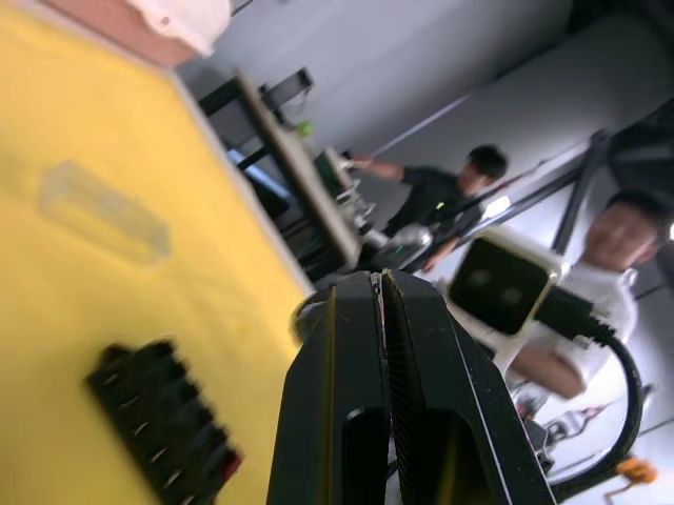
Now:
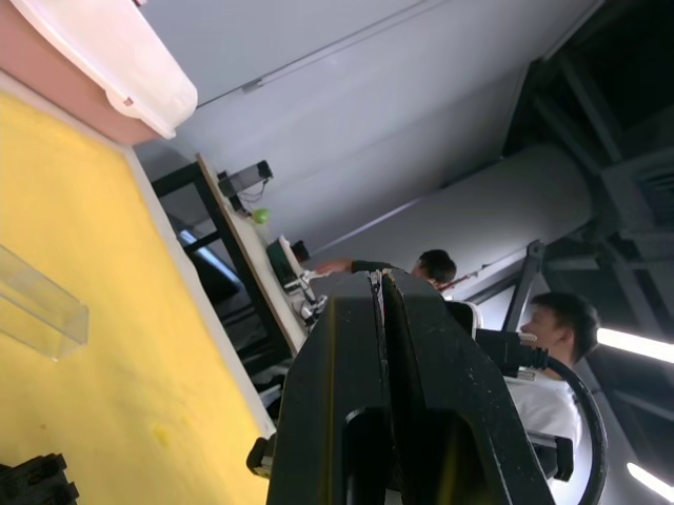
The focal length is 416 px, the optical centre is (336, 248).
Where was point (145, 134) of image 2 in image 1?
[184, 53]
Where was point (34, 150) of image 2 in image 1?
[92, 83]
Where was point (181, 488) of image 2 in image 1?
[264, 372]
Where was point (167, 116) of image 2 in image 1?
[203, 30]
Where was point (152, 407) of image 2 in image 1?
[231, 308]
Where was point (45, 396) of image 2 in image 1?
[147, 298]
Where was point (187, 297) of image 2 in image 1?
[247, 212]
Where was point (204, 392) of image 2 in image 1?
[273, 296]
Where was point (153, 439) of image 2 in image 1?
[236, 333]
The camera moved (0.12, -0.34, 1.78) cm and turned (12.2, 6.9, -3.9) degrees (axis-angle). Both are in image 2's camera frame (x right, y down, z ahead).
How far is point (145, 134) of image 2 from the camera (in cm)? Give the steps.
Match in image 1: (184, 53)
Lens distortion: small
With the camera's turn undone = (184, 53) rotated by (-12.2, -6.9, 3.9) degrees = (149, 135)
Shift in x = 149 - 145 = 4 px, too small to triangulate
Depth by eye: about 59.9 cm
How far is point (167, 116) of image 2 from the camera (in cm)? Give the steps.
Match in image 1: (203, 30)
Lens distortion: small
With the camera's turn undone = (203, 30) rotated by (-12.2, -6.9, 3.9) degrees = (171, 117)
Shift in x = 171 - 167 = 4 px, too small to triangulate
Depth by eye: about 60.3 cm
